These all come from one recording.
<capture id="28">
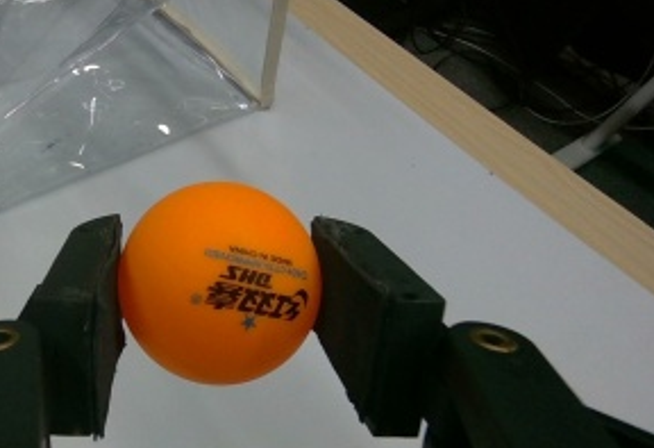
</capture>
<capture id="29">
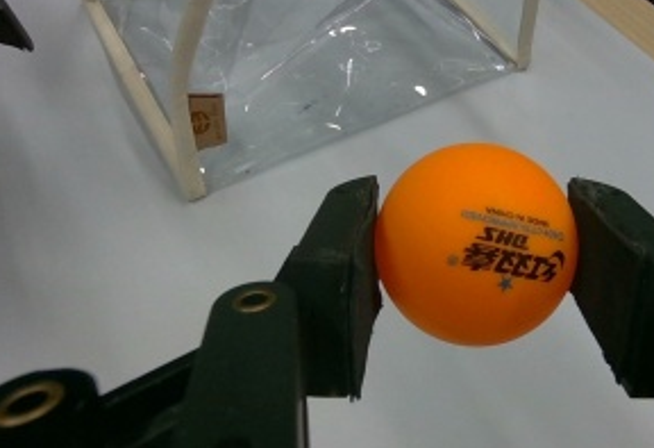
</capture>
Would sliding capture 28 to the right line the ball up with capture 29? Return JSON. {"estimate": "yes"}
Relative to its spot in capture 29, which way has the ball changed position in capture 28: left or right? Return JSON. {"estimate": "left"}
